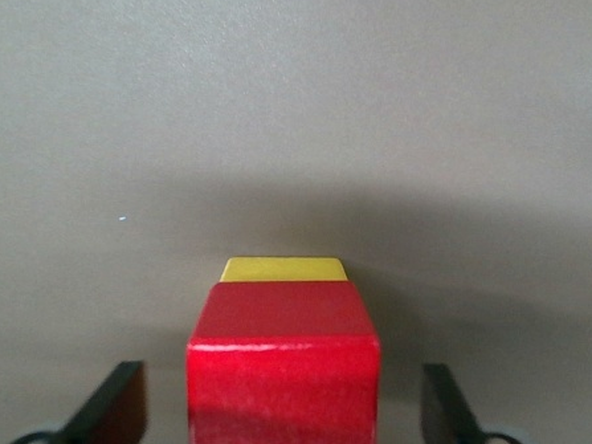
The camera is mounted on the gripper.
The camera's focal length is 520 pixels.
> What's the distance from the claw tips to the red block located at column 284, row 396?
The straight-line distance between the gripper tips and the red block located at column 284, row 396 is 27 mm.
